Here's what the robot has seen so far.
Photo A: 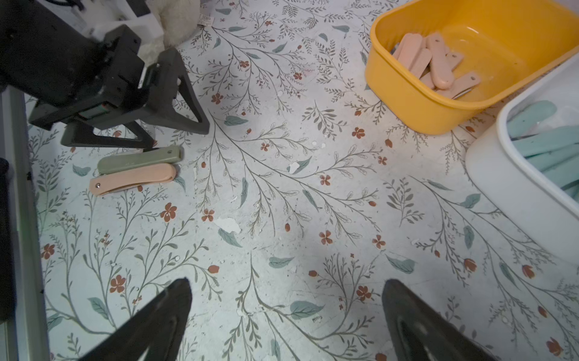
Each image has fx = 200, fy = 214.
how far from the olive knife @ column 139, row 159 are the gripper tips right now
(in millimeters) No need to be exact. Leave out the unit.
250
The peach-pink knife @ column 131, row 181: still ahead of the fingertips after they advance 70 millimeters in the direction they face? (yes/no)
Yes
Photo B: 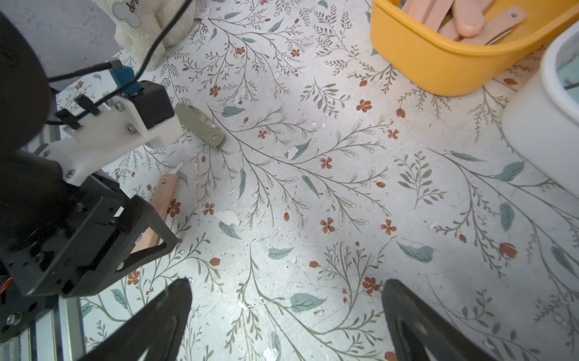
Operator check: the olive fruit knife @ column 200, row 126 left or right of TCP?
left
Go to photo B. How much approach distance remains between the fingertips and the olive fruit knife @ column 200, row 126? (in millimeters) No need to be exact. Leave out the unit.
203
